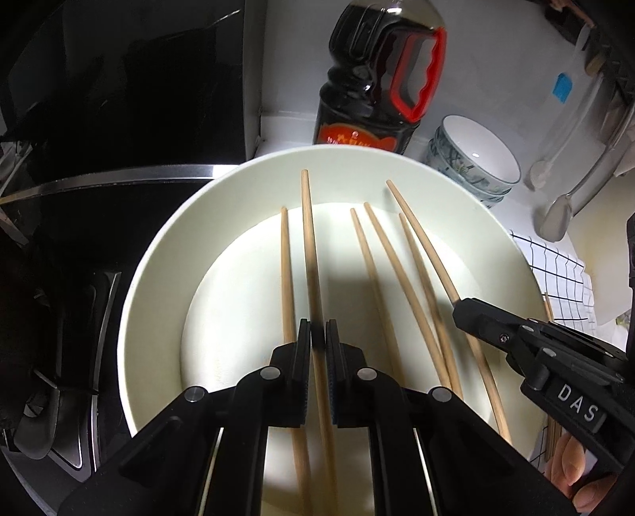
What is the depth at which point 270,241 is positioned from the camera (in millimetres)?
186

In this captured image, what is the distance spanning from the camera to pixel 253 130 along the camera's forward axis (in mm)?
242

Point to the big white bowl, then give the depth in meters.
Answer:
[158,253], 0.113 meters

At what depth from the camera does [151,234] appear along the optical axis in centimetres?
20.3

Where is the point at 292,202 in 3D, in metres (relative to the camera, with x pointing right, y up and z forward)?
(-0.021, 0.052, 0.196)

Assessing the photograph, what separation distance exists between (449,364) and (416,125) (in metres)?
0.208

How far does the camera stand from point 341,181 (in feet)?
0.636

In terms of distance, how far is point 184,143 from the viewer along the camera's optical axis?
214mm

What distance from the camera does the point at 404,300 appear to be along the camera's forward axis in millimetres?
179

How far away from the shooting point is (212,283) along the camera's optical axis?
0.535 feet

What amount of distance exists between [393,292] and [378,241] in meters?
0.046

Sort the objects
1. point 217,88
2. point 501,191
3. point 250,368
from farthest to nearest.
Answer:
point 501,191, point 217,88, point 250,368

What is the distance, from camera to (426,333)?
0.166 m

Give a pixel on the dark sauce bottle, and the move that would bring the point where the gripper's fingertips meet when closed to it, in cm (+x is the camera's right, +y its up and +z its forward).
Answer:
(377, 75), offset (4.7, 18.3, 1.3)

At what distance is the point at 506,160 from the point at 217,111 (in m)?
0.330

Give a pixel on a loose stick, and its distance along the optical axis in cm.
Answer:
[286, 269], 17.6 cm

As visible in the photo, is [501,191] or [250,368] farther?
[501,191]

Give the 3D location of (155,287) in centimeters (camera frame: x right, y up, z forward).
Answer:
(-9.0, -1.2, 11.4)

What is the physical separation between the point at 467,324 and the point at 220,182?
0.169 meters
